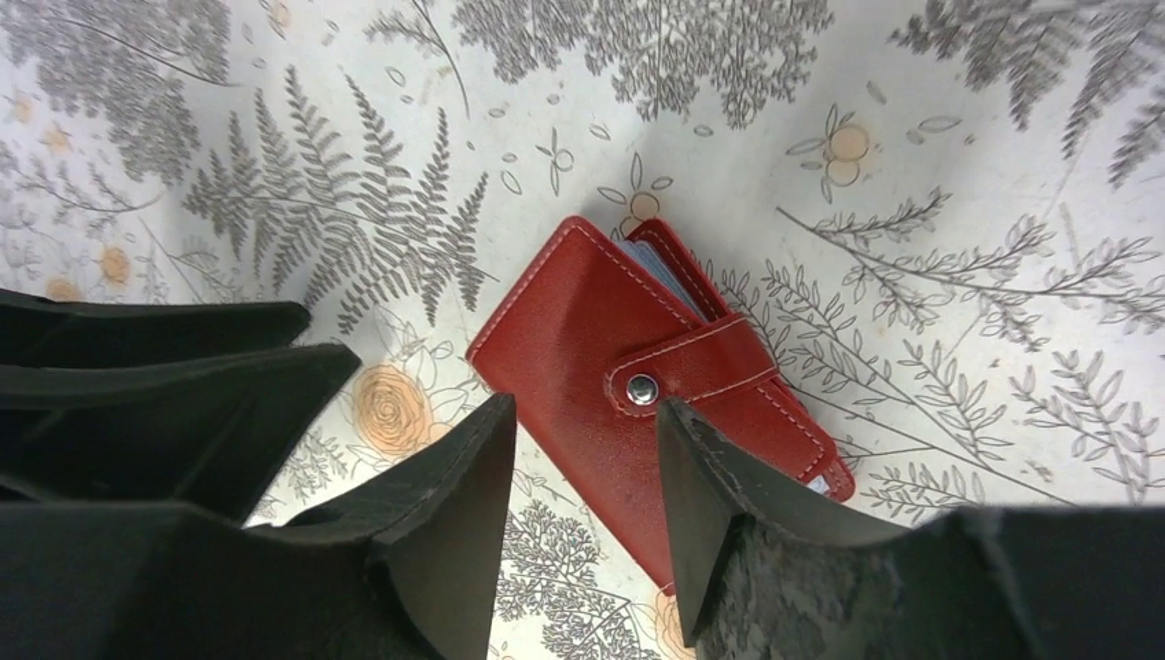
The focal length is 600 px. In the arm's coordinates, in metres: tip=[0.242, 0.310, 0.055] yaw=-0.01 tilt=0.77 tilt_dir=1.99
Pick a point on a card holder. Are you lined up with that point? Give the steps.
Card holder: pixel (613, 333)
Where the gripper would land if lowered vertically: (624, 380)
Error right in the image ≈ -0.004 m
Error up in the image ≈ 0.013 m
Image right, in the arm's axes = (cos(yaw), sin(yaw)) = (cos(-0.01), sin(-0.01)) = (1.000, -0.010)
Image up, in the arm's axes = (-sin(yaw), cos(yaw)) = (0.010, 1.000)
Move = error right × image right + error up × image up = -0.004 × (1.000, -0.010) + 0.013 × (0.010, 1.000) = (-0.004, 0.013) m
New position = tip + move = (0.242, 0.310) + (-0.004, 0.013) = (0.238, 0.323) m
Distance to move = √((-0.004)² + 0.013²) = 0.014 m
Lined up (within 0.02 m)? 0.014 < 0.02, so yes
